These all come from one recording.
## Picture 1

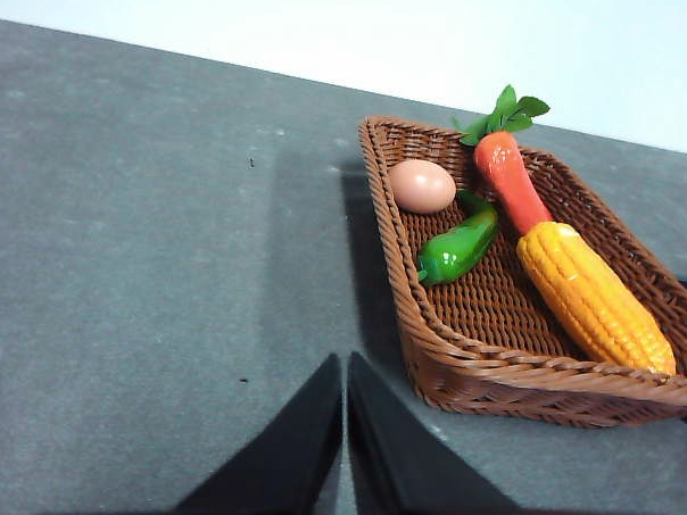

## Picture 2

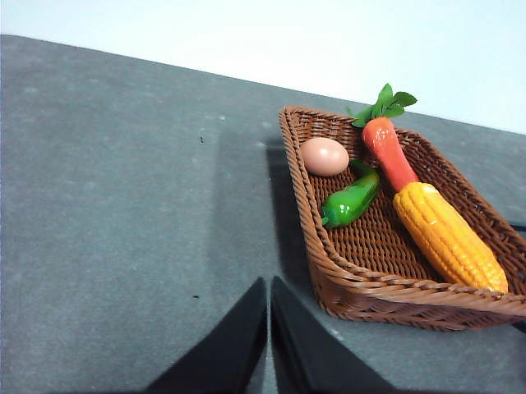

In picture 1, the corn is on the right.
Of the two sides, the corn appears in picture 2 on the right.
